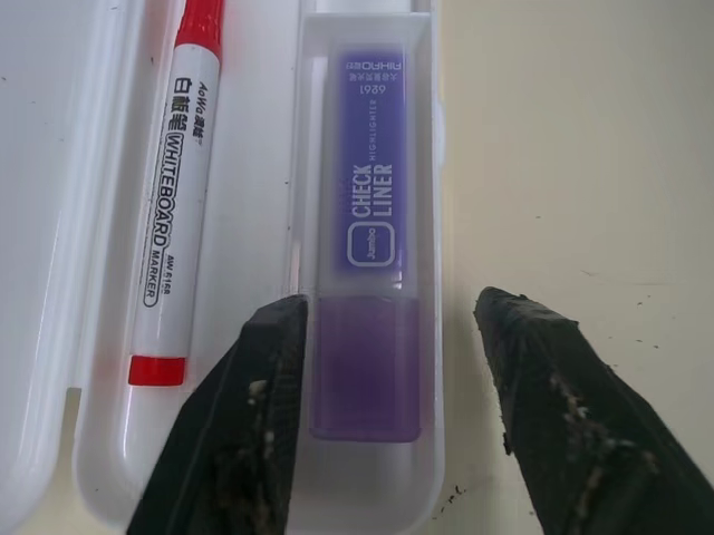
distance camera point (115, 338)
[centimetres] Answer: About 11.6 centimetres.
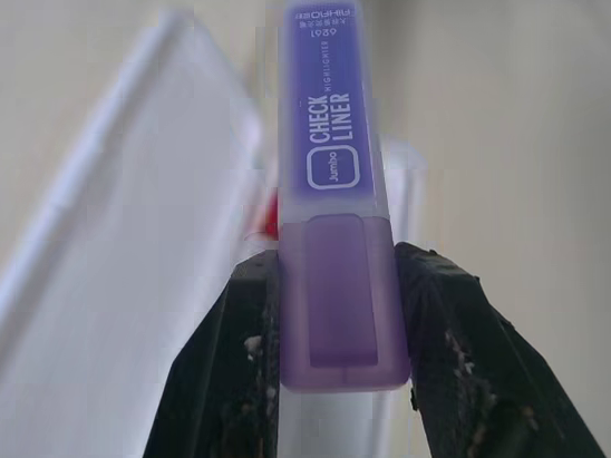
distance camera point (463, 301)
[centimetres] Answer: About 7.2 centimetres.
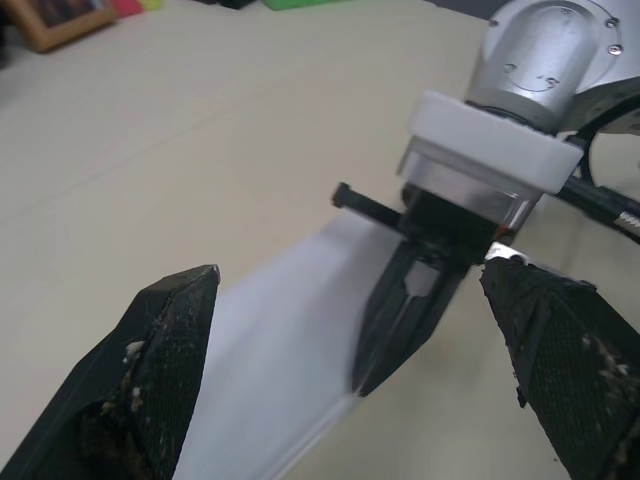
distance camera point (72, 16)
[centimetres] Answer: About 46.6 centimetres.
